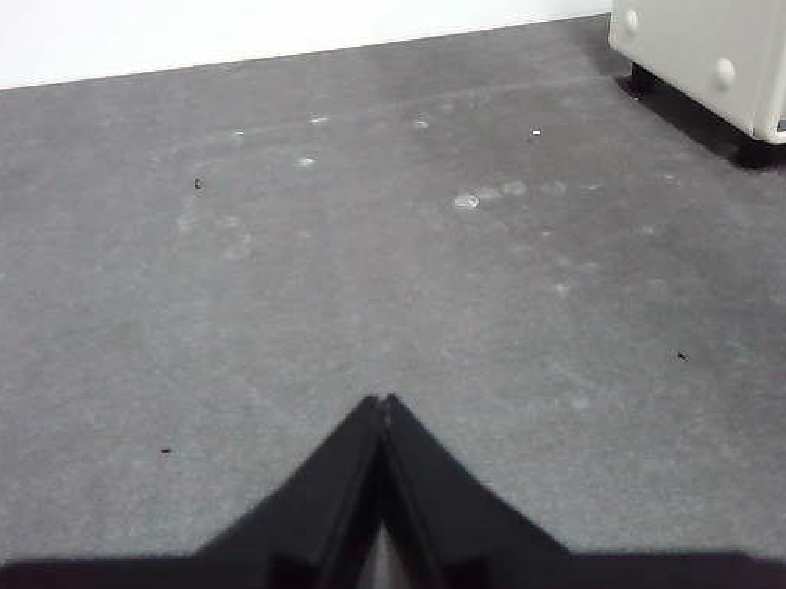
the oven @ 744,10 range from camera: 40.5 centimetres
the oven @ 744,10 side relative to gripper (left/right): right
the oven @ 744,10 above/below tool axis (wrist cam): up by 7.2 centimetres
